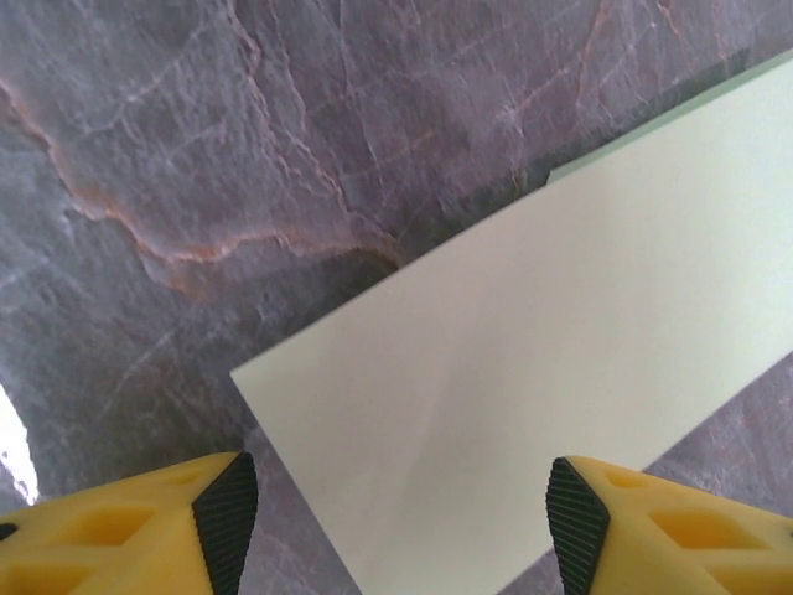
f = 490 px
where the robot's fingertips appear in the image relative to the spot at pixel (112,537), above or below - above
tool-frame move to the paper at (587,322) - right: 1.9 inches, up: 0.4 inches, forward: 1.6 inches
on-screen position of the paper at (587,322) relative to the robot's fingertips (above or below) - above
